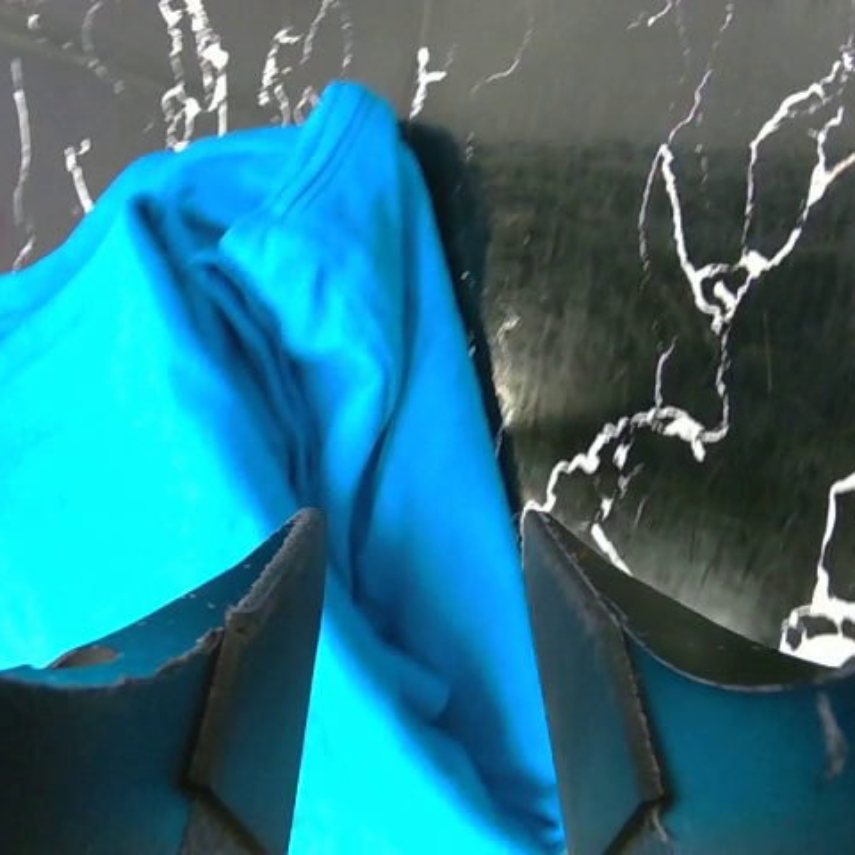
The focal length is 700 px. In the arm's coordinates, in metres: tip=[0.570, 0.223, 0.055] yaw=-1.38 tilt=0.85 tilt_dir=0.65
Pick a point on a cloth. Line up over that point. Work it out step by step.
Cloth: pixel (236, 355)
Going straight down, the gripper lands at: (477, 498)
Error right in the picture ≈ -0.057 m
Error up in the picture ≈ 0.036 m
Picture right, in the arm's axes = (cos(yaw), sin(yaw)) = (cos(-1.38), sin(-1.38)) = (0.190, -0.982)
Picture up, in the arm's axes = (-sin(yaw), cos(yaw)) = (0.982, 0.190)
Move = error right * picture right + error up * picture up = -0.057 * (0.190, -0.982) + 0.036 * (0.982, 0.190) = (0.025, 0.063) m
Goal = tip + move = (0.570, 0.223) + (0.025, 0.063) = (0.595, 0.286) m
Length of the move = sqrt(0.025^2 + 0.063^2) = 0.068 m
Lined up before the move (within 0.02 m)? 0.068 >= 0.02, so no
